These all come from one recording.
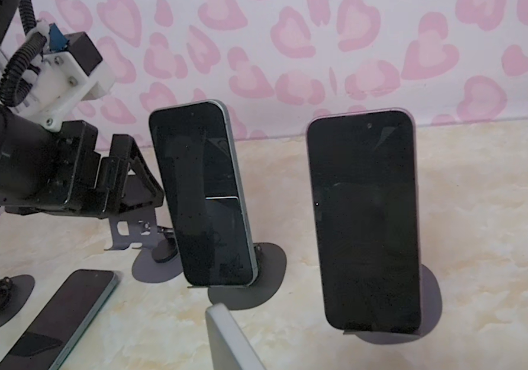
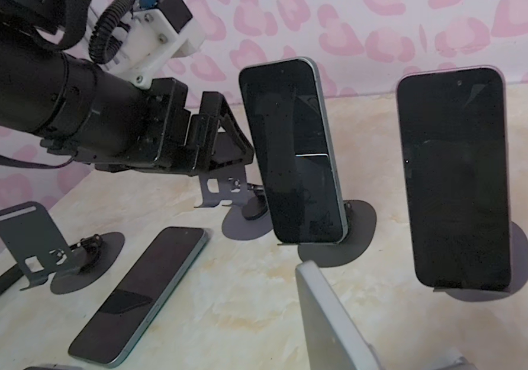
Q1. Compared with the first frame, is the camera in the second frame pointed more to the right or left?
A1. left

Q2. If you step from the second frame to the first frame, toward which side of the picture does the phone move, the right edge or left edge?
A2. left edge

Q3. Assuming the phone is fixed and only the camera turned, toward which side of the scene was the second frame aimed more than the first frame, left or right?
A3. left

